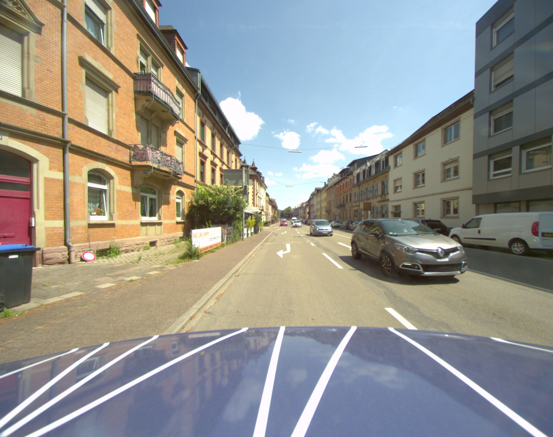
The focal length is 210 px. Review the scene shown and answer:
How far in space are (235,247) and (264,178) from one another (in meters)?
56.2

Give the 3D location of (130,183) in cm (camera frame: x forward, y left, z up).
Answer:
(991, 665, 158)

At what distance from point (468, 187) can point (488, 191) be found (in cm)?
205

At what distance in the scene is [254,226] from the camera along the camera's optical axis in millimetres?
20608

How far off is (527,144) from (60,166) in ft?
68.5

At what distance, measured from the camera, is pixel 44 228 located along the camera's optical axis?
255 inches

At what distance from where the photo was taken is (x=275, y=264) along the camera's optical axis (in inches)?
318

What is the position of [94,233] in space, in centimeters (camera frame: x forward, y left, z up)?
(807, 677, -58)

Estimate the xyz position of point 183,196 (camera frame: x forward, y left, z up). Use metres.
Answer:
(14.82, 6.42, 1.47)

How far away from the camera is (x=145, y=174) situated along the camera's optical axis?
998 cm

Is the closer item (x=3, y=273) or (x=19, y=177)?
(x=3, y=273)

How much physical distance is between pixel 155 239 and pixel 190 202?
4537 millimetres

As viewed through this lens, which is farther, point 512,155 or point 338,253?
point 512,155

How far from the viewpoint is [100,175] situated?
8453 mm

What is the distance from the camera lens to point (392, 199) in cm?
2563

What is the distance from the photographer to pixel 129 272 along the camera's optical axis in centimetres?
665

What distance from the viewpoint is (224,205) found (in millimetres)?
14545

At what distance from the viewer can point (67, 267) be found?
7008mm

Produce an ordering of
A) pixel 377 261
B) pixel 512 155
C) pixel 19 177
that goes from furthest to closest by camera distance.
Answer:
1. pixel 512 155
2. pixel 19 177
3. pixel 377 261

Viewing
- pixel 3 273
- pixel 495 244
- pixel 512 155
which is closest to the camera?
pixel 3 273

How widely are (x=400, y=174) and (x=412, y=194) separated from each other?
3319 millimetres

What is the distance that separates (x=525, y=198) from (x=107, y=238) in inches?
803

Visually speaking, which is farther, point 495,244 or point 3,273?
point 495,244
